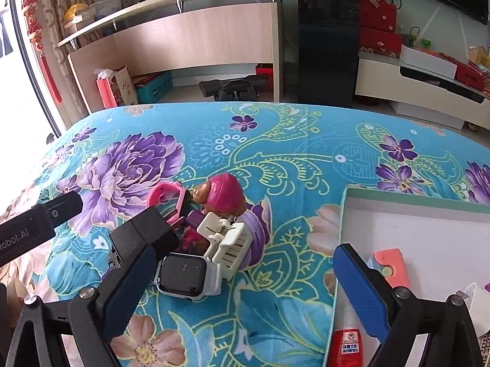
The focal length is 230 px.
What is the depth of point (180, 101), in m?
1.43
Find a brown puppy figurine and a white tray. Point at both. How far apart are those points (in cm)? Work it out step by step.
Brown puppy figurine: pixel (220, 194), depth ≈ 18.3 cm
White tray: pixel (383, 222), depth ≈ 20.2 cm
Offset across the image ≈ 17.0 cm
Depth offset = 20.2 - 18.3 = 1.9 cm
Total distance = √(offset across the image² + depth offset²) = √(17.0² + 1.9²) = 17.1 cm
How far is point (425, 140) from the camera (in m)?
0.28
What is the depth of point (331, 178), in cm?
25.6
